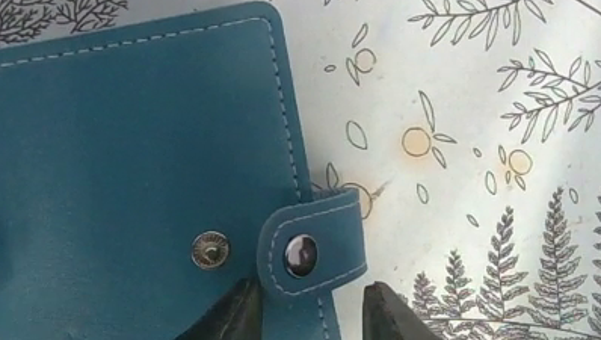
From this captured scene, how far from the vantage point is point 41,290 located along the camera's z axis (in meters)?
0.140

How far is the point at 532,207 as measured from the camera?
19.2cm

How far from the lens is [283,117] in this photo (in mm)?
146

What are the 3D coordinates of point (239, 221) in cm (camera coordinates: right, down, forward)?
(-1.4, 1.2, 14.7)

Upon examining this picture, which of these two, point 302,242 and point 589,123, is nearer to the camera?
point 302,242

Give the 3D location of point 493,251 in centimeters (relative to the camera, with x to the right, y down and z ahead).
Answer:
(5.7, 2.4, 19.1)

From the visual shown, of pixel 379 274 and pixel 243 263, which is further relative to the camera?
pixel 379 274

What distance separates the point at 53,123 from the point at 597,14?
15.2 centimetres

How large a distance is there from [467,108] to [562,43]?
0.115 feet

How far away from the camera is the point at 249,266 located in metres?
0.150

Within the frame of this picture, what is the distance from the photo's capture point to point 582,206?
197 mm

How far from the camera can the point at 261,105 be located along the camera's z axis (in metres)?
0.145

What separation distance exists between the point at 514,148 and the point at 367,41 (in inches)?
2.13

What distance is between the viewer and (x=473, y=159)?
7.31 inches

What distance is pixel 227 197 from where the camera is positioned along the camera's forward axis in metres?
0.146

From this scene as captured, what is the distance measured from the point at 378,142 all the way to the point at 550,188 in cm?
5.7

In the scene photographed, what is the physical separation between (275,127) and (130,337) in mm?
57

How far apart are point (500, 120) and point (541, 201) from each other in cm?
2.9

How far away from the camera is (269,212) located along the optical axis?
5.85 inches

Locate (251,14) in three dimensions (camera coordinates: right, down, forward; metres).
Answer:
(-0.010, -0.033, 0.143)

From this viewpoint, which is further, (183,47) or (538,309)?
(538,309)
